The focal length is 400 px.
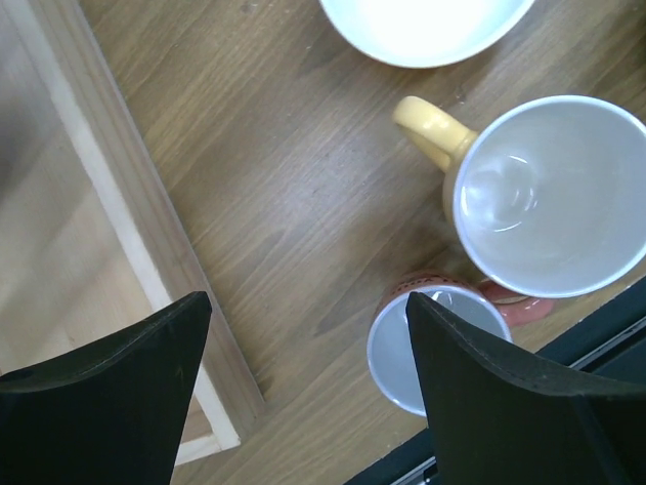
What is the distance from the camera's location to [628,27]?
0.761 feet

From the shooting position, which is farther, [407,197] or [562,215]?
[407,197]

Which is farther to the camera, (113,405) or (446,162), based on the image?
(446,162)

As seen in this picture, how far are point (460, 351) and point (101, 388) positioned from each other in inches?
2.96

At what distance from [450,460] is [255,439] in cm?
26.3

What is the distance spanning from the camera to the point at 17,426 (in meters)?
0.056

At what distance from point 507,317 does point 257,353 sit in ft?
0.611

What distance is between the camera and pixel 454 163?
0.598 ft

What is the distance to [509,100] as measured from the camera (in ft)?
0.818

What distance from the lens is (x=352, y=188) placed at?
0.276 m

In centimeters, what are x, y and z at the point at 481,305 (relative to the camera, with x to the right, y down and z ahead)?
(7.4, 2.9, 18.7)

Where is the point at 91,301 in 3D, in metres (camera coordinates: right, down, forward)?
(-0.189, 0.049, 0.325)

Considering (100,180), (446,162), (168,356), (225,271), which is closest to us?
(168,356)

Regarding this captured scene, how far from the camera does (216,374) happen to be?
26.9cm

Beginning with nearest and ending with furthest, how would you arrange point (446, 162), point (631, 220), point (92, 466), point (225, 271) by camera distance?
1. point (92, 466)
2. point (631, 220)
3. point (446, 162)
4. point (225, 271)

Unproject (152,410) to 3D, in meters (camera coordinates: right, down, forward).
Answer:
(-0.043, 0.042, 0.099)

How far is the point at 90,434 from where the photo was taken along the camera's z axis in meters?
0.073

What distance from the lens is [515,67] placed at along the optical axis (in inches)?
9.68

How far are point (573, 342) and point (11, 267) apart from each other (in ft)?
1.442

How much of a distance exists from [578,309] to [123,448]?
27.5 cm

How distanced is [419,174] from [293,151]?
87 millimetres

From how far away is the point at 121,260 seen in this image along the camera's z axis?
12.35 inches

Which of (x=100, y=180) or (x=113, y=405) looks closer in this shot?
(x=113, y=405)
